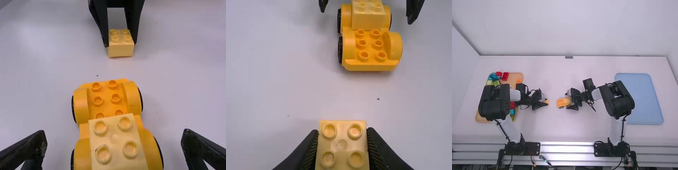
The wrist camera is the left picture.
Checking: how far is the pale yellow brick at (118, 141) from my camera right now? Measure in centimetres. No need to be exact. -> Approximately 9 centimetres.
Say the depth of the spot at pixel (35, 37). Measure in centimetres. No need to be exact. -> Around 22 centimetres.
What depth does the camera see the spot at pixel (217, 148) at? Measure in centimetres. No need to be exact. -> The depth is 7 centimetres.
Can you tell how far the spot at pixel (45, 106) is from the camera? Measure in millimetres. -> 146 millimetres from the camera.
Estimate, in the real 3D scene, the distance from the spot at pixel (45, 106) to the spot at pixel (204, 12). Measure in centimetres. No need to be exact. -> About 32 centimetres.
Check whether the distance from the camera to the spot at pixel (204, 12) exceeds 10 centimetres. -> yes
